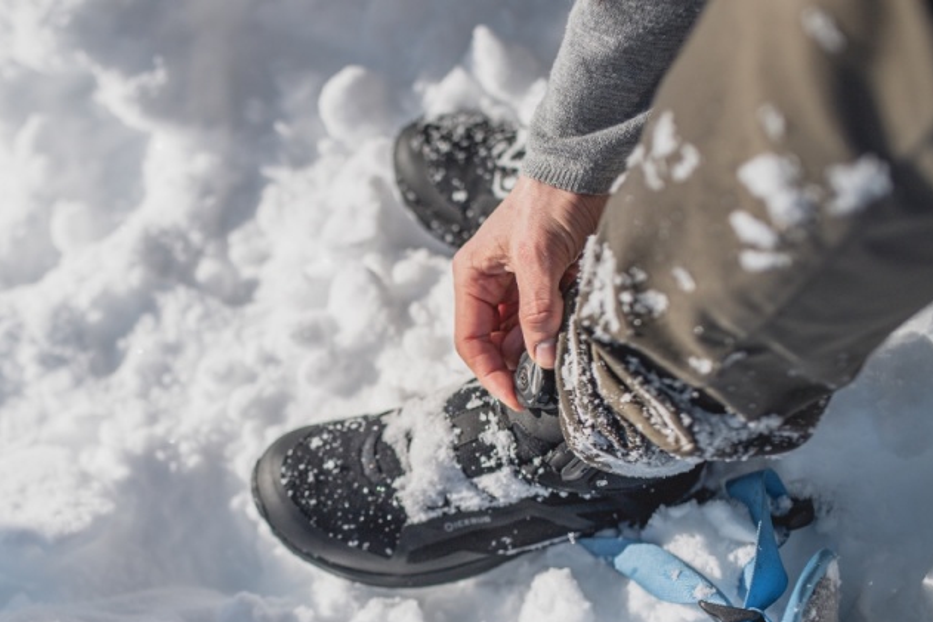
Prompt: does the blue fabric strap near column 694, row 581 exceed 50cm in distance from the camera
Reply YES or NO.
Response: YES.

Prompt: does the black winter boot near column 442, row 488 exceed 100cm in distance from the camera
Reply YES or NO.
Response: NO.

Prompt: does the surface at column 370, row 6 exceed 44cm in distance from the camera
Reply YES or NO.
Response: YES.

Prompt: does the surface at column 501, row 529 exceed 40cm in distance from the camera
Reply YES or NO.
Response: YES.

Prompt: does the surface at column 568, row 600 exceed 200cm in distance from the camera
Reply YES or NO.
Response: NO.

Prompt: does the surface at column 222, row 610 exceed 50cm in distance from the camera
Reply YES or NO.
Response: YES.

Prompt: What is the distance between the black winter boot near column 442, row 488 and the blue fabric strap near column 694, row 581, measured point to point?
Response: About 17.2cm.

